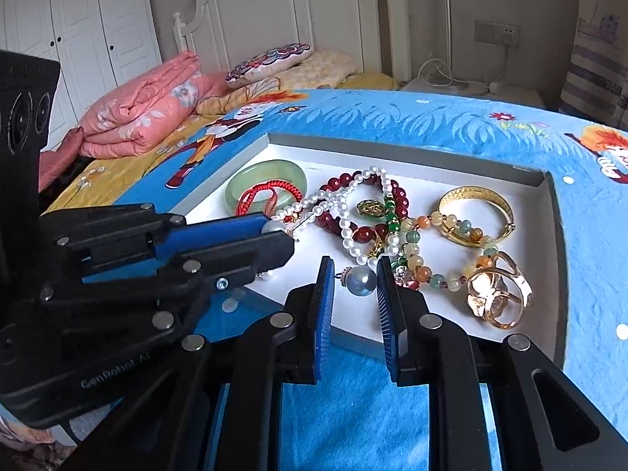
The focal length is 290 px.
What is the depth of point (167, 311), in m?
0.067
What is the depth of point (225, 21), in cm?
127.3
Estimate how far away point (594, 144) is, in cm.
28.6
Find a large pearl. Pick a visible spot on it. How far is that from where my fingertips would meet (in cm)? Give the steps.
Where the fingertips would meet: pixel (356, 275), depth ≈ 12.9 cm
Large pearl: pixel (360, 282), depth ≈ 11.7 cm
Forward = object depth - fingertip depth = 11.7 - 12.9 = -1.2 cm
Right of the fingertips ≈ 0.2 cm
Down from the fingertips ≈ 0.0 cm
Straight-line distance = √(forward² + right² + down²) = √((-1.2)² + 0.2² + 0.0²) = 1.2 cm
